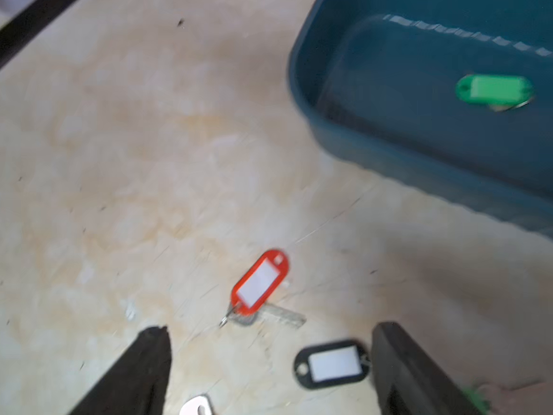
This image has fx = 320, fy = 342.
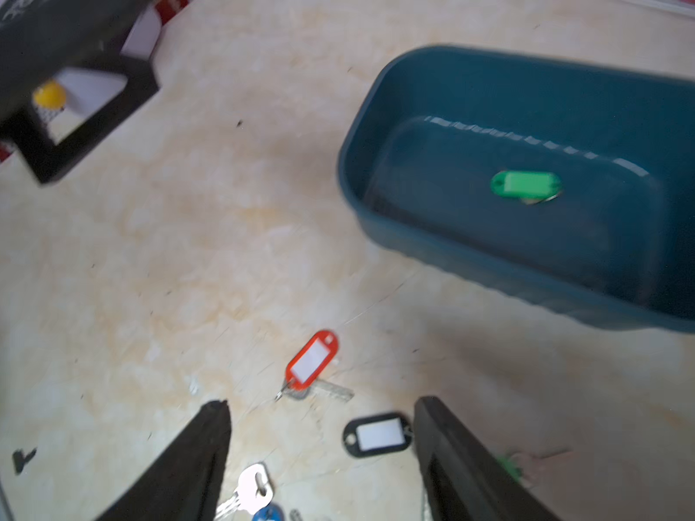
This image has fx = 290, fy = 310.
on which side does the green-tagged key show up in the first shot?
right
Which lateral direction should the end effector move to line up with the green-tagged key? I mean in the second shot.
right
